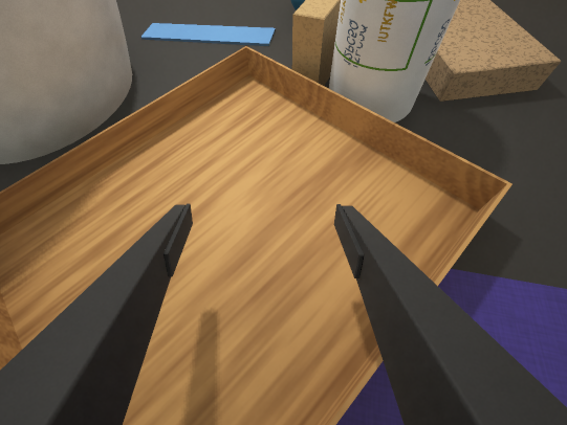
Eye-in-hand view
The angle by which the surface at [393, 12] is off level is 90 degrees.
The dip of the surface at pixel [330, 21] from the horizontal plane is 89 degrees.
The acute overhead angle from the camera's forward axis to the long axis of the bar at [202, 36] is 77 degrees.
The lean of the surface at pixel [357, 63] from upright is 0 degrees.
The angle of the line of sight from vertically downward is 29 degrees.
